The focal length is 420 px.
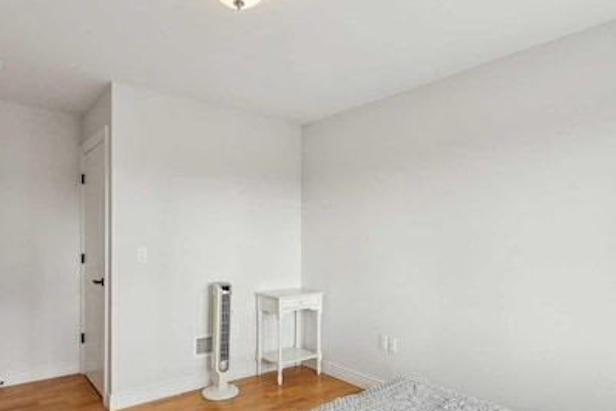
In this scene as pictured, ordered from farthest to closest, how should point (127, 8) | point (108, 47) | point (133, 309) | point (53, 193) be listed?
1. point (53, 193)
2. point (133, 309)
3. point (108, 47)
4. point (127, 8)

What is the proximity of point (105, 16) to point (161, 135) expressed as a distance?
122cm

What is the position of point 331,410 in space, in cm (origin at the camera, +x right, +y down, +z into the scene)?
(10, 88, 172)

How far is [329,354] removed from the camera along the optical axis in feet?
12.5

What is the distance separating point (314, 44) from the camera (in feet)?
8.43

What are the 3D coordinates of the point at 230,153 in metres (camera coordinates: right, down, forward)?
(-0.67, -0.44, 3.85)

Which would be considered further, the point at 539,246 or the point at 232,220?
the point at 232,220

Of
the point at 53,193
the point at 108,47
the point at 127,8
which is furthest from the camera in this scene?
the point at 53,193

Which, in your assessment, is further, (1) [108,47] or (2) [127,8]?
(1) [108,47]

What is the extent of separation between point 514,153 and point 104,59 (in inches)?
104

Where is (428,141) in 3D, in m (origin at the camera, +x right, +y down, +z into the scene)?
(0.90, -0.46, 3.11)

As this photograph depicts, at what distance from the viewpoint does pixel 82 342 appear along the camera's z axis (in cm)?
390

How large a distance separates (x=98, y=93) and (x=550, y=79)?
127 inches

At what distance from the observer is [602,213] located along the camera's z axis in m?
2.15

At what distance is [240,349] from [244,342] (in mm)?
78

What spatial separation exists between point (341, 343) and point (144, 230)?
1.92 metres

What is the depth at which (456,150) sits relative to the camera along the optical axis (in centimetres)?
292

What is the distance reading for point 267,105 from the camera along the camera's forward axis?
3.76 metres

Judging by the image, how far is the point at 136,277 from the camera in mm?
3263

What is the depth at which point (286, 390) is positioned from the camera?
3413 millimetres

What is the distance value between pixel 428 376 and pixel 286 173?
89.8 inches

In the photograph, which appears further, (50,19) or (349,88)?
(349,88)

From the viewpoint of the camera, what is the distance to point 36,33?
8.27 ft
